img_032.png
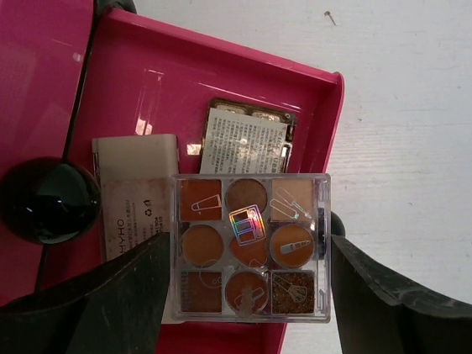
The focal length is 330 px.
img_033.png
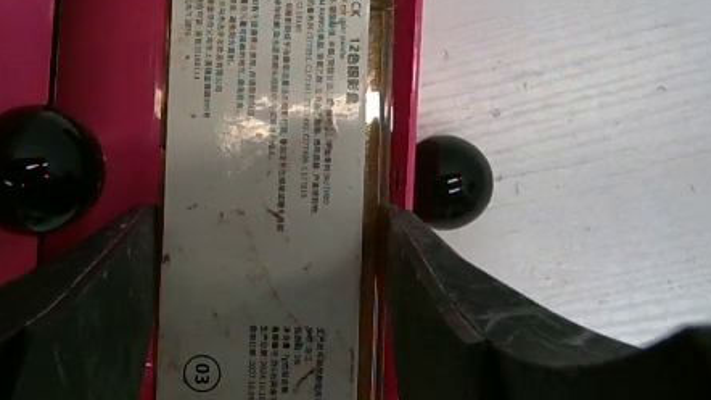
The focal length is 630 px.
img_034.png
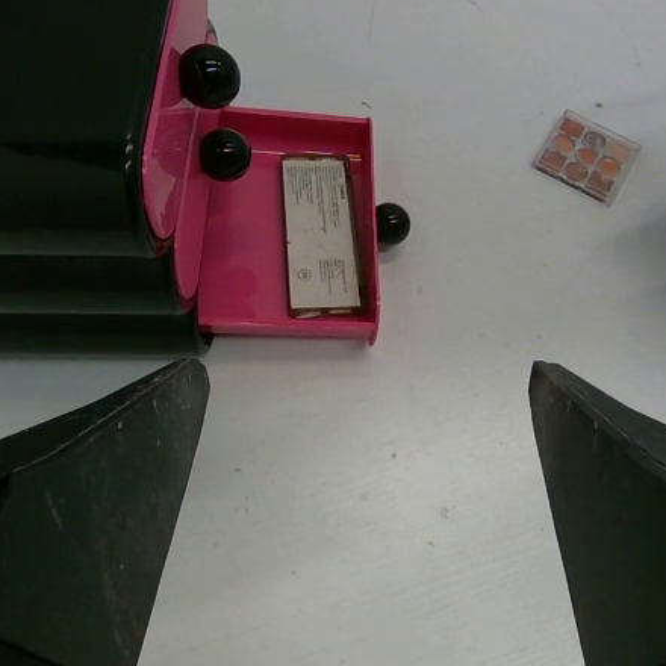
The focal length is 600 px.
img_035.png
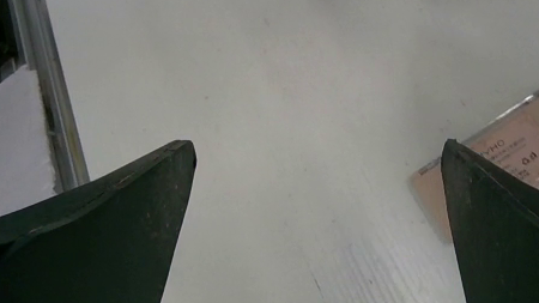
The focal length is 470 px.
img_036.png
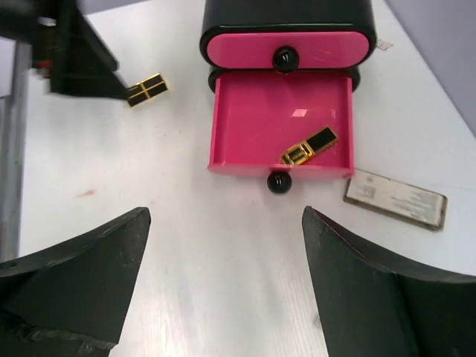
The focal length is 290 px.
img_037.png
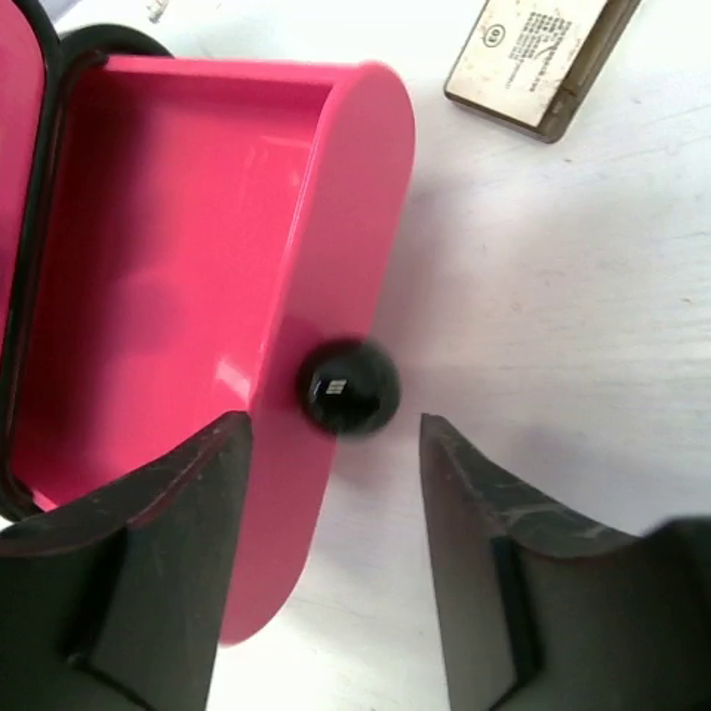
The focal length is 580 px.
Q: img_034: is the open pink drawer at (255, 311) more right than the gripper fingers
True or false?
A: False
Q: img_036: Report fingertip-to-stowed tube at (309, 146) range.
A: Close to 244 mm.
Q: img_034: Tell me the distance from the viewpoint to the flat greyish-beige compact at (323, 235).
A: 411 mm, roughly.
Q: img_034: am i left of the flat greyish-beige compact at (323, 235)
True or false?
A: False
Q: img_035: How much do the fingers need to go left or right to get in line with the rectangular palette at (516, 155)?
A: Estimate: 109 mm right.
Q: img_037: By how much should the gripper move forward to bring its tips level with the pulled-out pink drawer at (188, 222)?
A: 102 mm forward.
